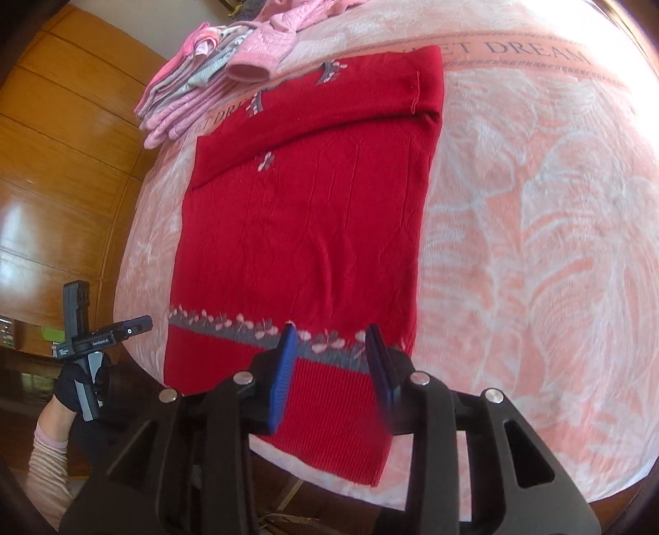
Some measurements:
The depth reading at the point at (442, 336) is seven inches.
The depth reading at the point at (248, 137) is fourteen inches.
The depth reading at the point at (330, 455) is seven inches.
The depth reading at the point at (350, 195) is ten inches.
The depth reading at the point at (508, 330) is six inches.
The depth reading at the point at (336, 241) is ten inches.
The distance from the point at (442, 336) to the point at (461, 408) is five inches.
